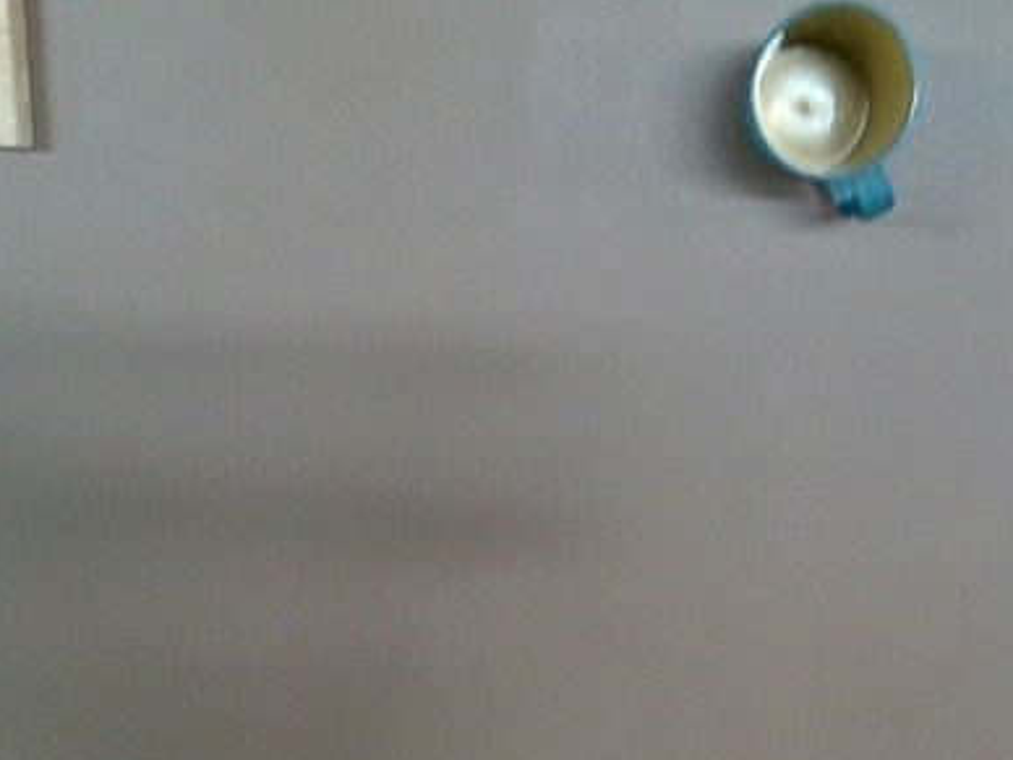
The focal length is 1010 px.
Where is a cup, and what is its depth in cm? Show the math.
Pixel: (836, 92)
Endpoints: (748, 86), (909, 120)
Apparent size = √((909 - 748)² + (120 - 86)²) = 165 px
True size ≈ 9.3 cm
Distance = focal length · true size / apparent size = 1010 · 9.3 / 165 = 56.9 cm
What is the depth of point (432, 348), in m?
0.625
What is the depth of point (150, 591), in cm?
68.0
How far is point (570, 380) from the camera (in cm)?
62.7
